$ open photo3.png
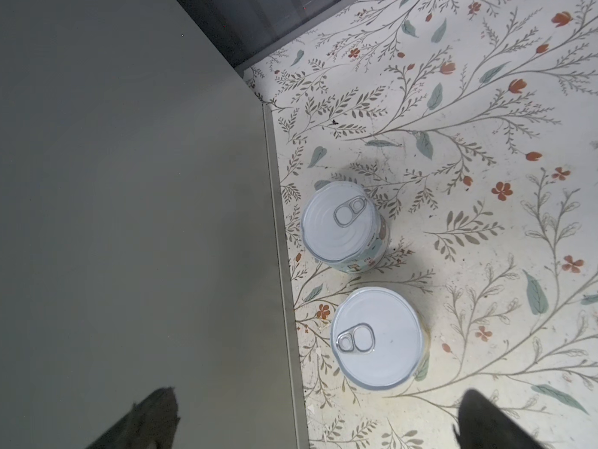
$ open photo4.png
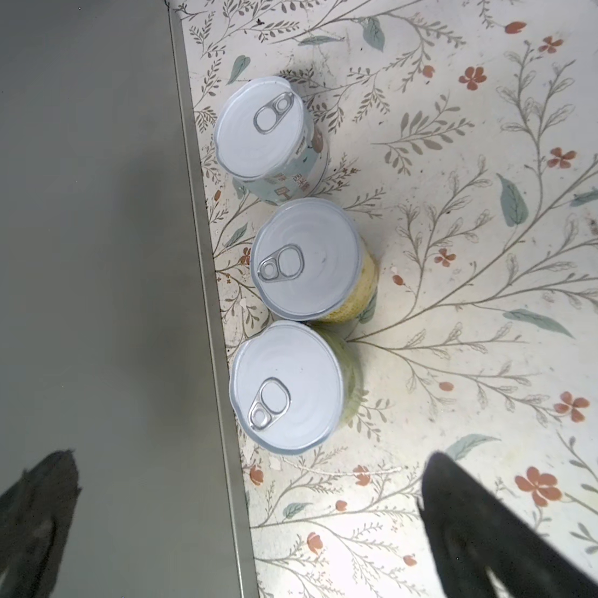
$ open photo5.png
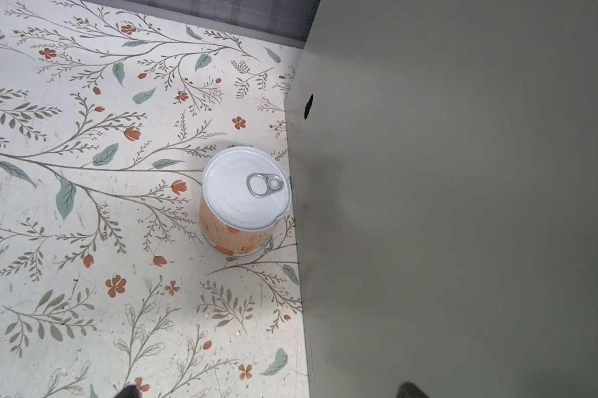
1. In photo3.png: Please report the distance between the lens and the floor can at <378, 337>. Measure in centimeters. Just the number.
23.0
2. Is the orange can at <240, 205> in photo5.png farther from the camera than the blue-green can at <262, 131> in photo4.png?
Nope.
